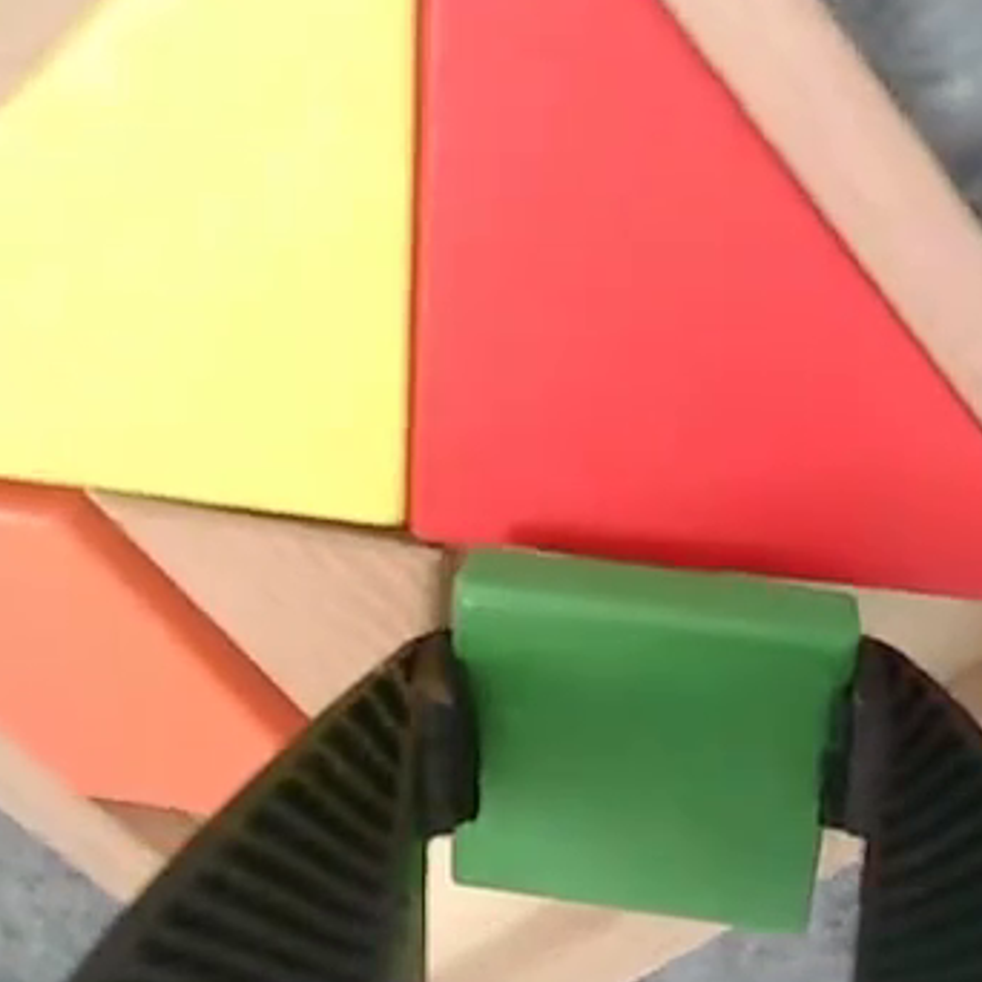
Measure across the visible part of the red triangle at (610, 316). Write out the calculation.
Physical size ≈ 4.6 cm
Opposite edges: (410, 468), (791, 180)
Size in pixels = √((791 - 410)² + (468 - 180)²) = 478 px
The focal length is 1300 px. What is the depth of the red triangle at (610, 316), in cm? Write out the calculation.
Distance = focal length × physical size / size in pixels = 1300 × 4.6 / 478 = 12.5 cm
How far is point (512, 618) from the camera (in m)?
0.117
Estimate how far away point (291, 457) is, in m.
0.130
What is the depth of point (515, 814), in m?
0.126
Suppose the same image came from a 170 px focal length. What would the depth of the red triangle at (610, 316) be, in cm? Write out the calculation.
Distance = focal length × physical size / size in pixels = 170 × 4.6 / 478 = 1.6 cm
